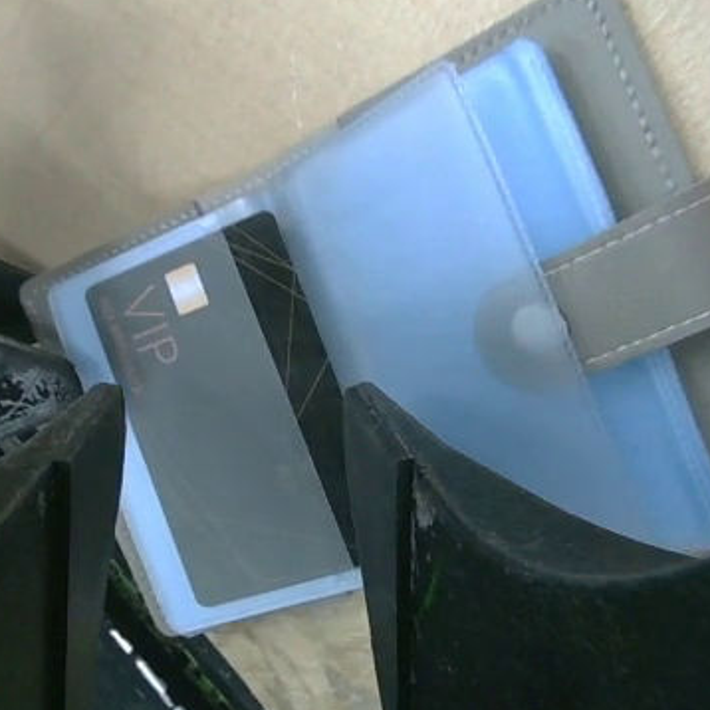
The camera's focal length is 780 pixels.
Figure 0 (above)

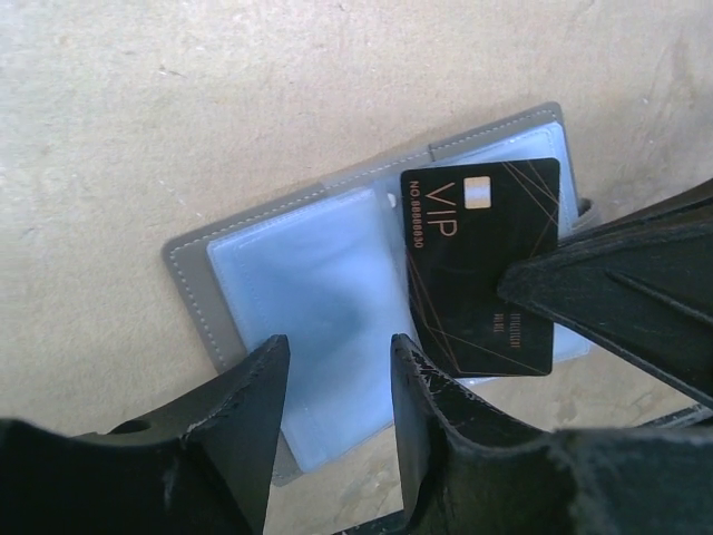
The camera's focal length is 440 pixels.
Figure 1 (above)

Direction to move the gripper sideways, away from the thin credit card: left.
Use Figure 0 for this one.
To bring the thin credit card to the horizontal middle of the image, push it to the right.
